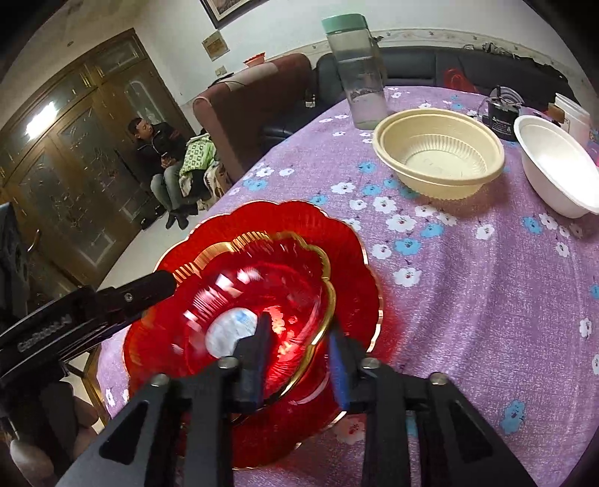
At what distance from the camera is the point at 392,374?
6.8 cm

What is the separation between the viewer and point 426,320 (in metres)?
0.130

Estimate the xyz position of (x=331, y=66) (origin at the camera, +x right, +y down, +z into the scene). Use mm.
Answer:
(232, -1256, 1103)

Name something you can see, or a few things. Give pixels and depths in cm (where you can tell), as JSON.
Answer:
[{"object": "big plate", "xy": [347, 270], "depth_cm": 13.9}, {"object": "clear jar", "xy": [359, 71]}, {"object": "small bowl", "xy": [270, 277], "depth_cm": 18.6}, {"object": "white bowl", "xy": [553, 168]}]

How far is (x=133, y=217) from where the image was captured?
2.346 metres

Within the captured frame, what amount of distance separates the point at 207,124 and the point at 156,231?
1.603 m

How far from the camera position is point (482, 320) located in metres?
0.113

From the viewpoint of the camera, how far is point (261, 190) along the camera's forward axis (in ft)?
0.952

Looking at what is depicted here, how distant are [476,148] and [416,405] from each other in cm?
27.0

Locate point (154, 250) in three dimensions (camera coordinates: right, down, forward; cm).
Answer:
(-139.3, -7.7, 194.8)

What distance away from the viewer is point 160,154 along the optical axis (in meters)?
1.771

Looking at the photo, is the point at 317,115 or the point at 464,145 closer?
the point at 464,145

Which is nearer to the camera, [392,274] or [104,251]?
[392,274]

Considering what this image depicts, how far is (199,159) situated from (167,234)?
887 millimetres

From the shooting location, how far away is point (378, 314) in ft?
0.342

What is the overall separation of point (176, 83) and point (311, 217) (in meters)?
3.355

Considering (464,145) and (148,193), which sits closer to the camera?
(464,145)

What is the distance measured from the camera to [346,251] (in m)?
0.143
